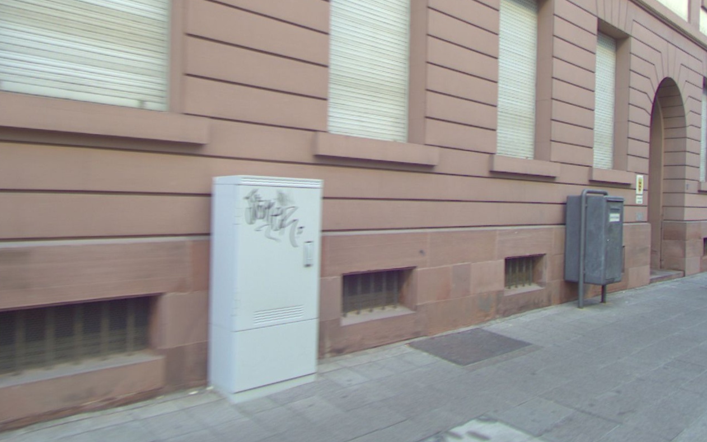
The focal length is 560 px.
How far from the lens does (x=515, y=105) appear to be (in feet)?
24.1

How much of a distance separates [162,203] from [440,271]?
319 cm

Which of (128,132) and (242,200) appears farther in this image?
(242,200)

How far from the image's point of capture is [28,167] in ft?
10.00

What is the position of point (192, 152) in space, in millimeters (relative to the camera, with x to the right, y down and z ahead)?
(-1139, -464, 3838)

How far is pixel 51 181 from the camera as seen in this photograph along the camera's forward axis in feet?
10.4

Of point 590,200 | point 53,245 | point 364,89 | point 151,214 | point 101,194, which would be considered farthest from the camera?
point 590,200

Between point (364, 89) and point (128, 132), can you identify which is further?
point (364, 89)

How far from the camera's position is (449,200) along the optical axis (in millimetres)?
6009

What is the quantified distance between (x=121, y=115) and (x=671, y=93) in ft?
37.7

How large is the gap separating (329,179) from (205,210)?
1232 mm

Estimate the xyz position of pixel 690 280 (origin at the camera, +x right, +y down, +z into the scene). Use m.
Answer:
(6.06, 1.02, 10.68)

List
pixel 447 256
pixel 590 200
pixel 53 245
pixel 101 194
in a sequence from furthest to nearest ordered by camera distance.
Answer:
pixel 590 200
pixel 447 256
pixel 101 194
pixel 53 245

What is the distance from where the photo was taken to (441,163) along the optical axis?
5.87 metres

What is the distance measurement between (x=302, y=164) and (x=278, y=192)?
0.70 meters

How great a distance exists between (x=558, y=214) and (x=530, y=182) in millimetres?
871

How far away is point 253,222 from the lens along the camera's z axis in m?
3.74

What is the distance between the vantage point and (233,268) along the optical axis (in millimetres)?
3739

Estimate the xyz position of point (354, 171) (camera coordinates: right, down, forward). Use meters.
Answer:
(0.00, -0.43, 4.96)

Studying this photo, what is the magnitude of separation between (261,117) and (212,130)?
1.51 feet

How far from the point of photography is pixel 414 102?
5.78 metres

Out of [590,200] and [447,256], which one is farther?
[590,200]

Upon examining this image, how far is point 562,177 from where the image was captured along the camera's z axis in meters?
7.82
